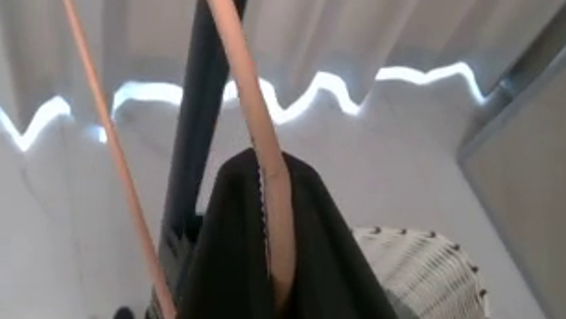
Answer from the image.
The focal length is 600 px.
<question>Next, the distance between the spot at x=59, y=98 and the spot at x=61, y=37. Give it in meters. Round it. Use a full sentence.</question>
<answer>The real-world distance between the spot at x=59, y=98 and the spot at x=61, y=37 is approximately 0.21 m.</answer>
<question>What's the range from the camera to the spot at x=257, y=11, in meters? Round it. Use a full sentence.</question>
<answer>The camera sees the spot at x=257, y=11 at a depth of 1.24 m.</answer>
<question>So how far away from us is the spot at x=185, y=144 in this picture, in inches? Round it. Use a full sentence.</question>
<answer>In camera coordinates, the spot at x=185, y=144 has a depth of 13 in.</answer>
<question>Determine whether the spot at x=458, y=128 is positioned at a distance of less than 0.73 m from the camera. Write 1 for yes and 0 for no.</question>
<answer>0</answer>
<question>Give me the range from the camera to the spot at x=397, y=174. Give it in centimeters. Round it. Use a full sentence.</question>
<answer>From where the picture was taken, the spot at x=397, y=174 is about 142 cm away.</answer>
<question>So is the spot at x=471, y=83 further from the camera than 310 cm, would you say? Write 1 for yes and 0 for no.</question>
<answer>0</answer>
